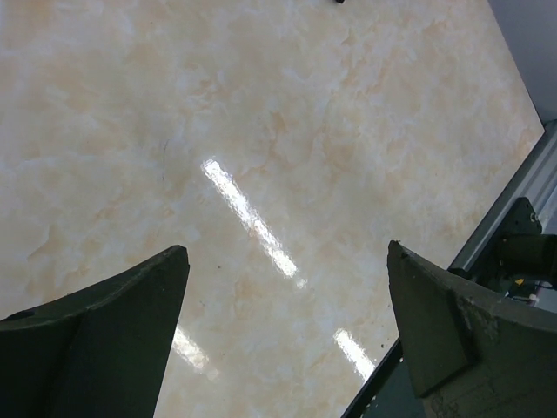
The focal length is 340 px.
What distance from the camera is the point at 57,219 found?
242mm

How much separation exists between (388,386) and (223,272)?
0.236m

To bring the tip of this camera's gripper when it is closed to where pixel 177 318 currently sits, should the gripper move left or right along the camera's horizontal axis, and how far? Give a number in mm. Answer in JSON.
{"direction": "left", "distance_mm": 43}

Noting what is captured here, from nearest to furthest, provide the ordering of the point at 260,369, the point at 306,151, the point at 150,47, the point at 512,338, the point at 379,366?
the point at 512,338 < the point at 150,47 < the point at 260,369 < the point at 306,151 < the point at 379,366

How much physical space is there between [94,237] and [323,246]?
0.678 ft

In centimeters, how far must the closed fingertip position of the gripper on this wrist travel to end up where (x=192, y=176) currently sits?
16.7

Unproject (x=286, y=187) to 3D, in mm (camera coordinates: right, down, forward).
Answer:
(4, -21, 332)

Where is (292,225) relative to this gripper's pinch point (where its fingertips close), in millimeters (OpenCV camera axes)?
(9, -4, 184)

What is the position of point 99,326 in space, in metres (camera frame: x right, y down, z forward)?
(-0.043, 0.027, 0.079)

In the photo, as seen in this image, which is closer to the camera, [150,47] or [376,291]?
[150,47]

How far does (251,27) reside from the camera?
323mm

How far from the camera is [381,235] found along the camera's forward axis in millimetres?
386

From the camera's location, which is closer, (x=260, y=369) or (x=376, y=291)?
(x=260, y=369)

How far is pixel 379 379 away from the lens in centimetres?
37.5

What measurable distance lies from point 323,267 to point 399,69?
10.29 inches

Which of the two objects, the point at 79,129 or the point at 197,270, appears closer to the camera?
the point at 79,129

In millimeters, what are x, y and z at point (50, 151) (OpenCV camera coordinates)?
(-167, -42, 242)

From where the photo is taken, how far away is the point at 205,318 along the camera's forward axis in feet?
0.948

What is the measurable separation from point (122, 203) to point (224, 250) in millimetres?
92

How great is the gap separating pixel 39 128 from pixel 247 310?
216mm

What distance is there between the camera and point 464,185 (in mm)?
461

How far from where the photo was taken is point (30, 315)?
0.232ft

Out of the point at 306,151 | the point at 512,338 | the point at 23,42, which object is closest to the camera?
the point at 512,338

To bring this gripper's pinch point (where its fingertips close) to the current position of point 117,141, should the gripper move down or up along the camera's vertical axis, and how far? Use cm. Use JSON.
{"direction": "up", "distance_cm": 7.2}

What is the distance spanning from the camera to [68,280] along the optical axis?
0.244 metres

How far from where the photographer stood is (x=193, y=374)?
0.282 meters

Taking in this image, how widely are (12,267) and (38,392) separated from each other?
0.215 meters
